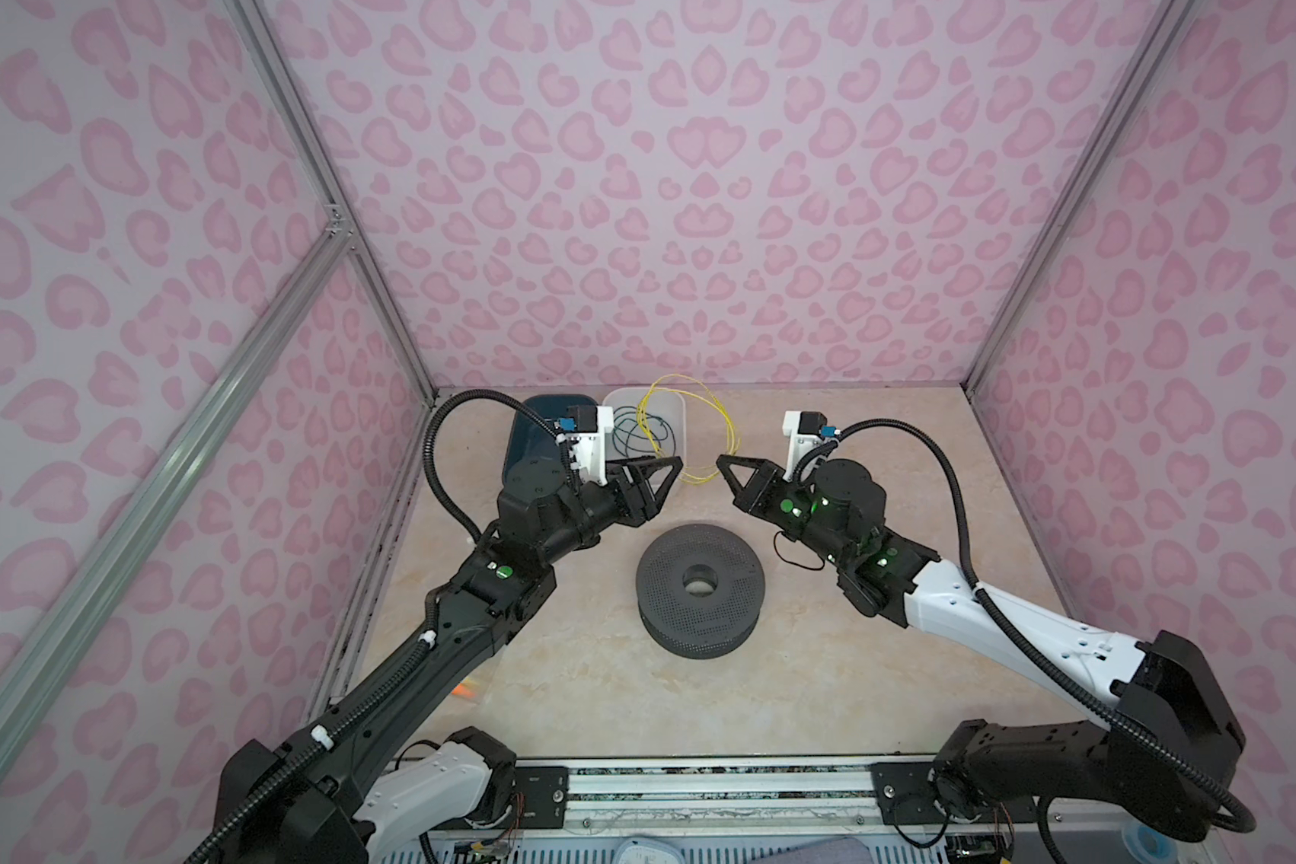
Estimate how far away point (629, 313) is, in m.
1.121
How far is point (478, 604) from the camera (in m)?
0.530
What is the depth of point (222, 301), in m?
0.727
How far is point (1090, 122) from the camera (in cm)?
85.7
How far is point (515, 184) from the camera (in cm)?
93.0
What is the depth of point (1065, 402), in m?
1.002
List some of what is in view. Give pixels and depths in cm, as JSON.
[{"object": "dark grey spool", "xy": [718, 623], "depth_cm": 83.3}, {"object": "diagonal aluminium frame bar", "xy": [305, 271], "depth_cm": 84.7}]
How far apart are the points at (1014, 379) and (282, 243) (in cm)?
129.7
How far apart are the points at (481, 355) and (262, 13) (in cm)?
60.9
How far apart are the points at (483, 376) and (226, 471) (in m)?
0.572
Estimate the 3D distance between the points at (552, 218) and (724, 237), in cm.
29.9
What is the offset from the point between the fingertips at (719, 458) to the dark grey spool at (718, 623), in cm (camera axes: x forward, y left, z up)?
7.7, -0.4, -24.5
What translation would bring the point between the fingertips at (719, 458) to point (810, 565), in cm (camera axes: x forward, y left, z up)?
-7.0, -10.3, -12.7
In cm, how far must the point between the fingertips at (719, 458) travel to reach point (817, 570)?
18.7
